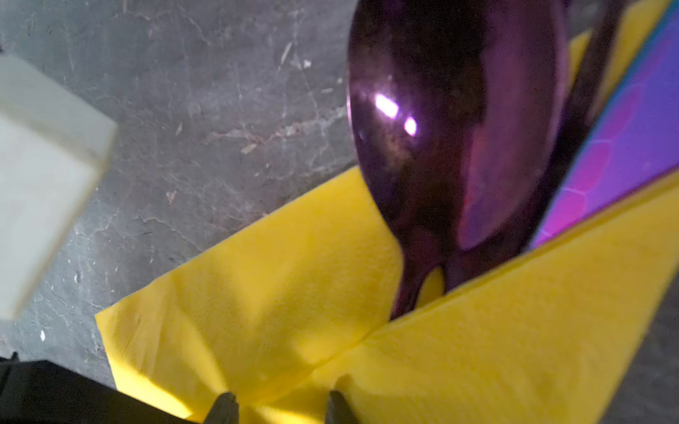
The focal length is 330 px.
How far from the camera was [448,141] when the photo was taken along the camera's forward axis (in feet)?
0.246

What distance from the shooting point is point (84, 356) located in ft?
0.527

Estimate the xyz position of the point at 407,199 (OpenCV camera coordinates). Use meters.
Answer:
(0.015, -0.002, 0.080)

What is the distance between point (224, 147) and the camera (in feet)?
0.346

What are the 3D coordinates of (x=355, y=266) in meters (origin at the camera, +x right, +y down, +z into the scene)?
(0.003, 0.014, 0.088)

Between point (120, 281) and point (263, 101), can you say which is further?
point (120, 281)

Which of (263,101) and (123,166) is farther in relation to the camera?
(123,166)

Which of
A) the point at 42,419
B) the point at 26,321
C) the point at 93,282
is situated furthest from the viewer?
the point at 26,321

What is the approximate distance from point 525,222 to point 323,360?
5.9 centimetres

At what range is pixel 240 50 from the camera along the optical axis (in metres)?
0.099

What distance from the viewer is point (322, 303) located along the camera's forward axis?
9.1 centimetres

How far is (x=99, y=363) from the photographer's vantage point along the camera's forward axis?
0.154 m

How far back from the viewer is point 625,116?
6.6 centimetres

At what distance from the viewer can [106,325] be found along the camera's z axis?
0.145 meters

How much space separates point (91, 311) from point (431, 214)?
0.175 metres

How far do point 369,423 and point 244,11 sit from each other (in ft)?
0.372

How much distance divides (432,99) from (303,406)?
8.6cm

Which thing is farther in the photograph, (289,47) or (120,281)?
(120,281)

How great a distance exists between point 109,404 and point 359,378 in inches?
2.72

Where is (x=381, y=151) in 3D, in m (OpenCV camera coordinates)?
(0.009, -0.013, 0.081)

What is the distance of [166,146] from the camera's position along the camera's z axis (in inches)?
4.60

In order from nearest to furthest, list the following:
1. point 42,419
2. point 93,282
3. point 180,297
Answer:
point 42,419, point 180,297, point 93,282
